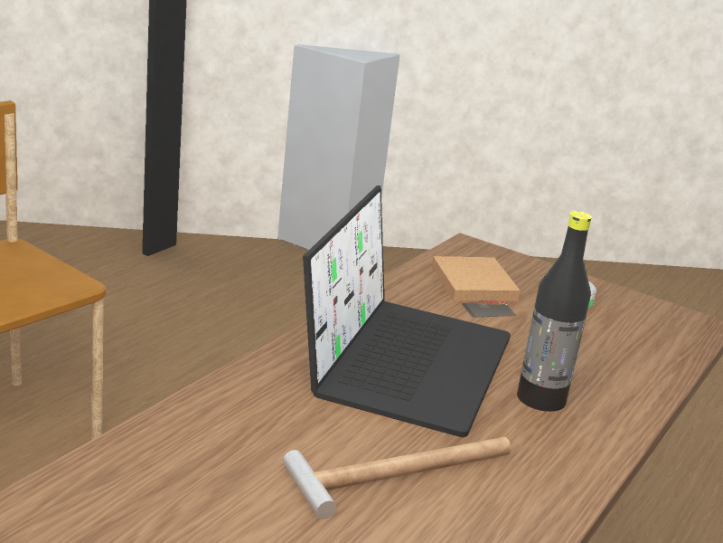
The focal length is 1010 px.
depth reading for the box near (474,279) - 1.88 m
depth reading for the laptop near (389,338) - 1.65 m
depth reading for the hammer near (381,470) - 1.30 m
depth reading for the spot at pixel (588,316) - 1.84 m
depth reading for the bottle near (558,324) - 1.46 m
depth reading for the spot at pixel (323,500) - 1.22 m
Distance (the laptop near (389,338), the box near (474,279)) - 0.30 m
camera depth of the spot at pixel (324,386) - 1.49 m
